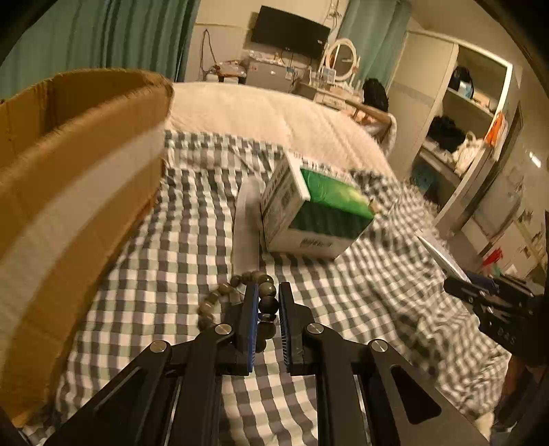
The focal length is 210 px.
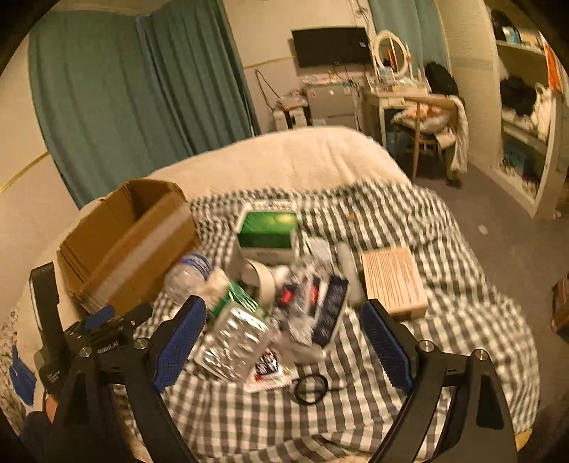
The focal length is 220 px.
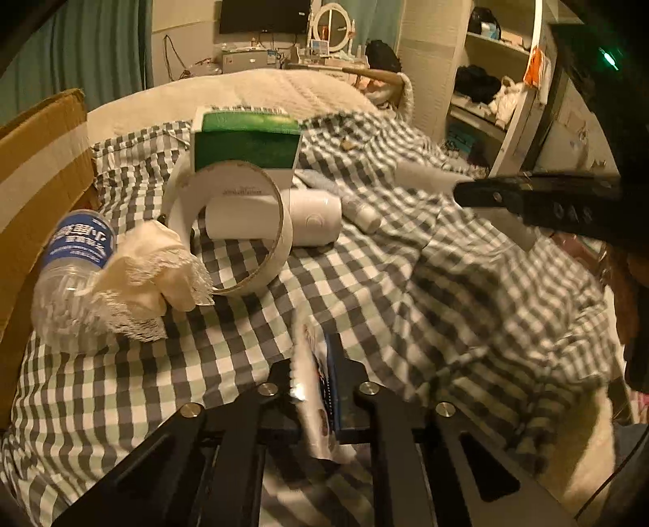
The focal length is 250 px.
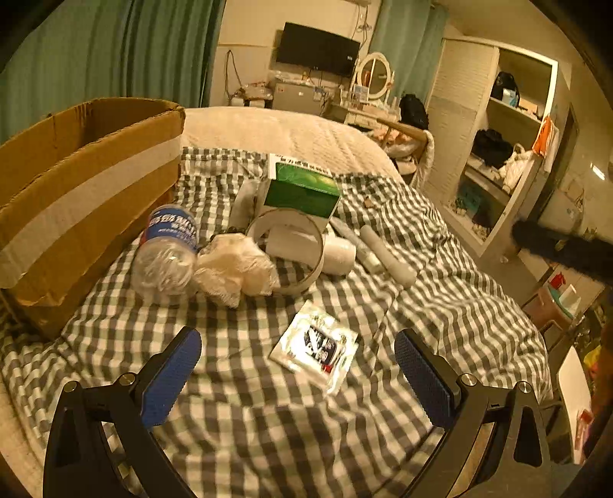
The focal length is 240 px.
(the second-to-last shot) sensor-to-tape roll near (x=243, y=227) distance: 172 mm.
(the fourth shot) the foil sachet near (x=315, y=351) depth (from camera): 187 mm.
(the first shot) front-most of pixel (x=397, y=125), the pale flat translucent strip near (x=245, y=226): The pale flat translucent strip near (x=245, y=226).
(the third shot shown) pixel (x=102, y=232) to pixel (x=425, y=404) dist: 233 mm.
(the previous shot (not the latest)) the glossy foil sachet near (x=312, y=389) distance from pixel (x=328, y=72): 2045 mm.
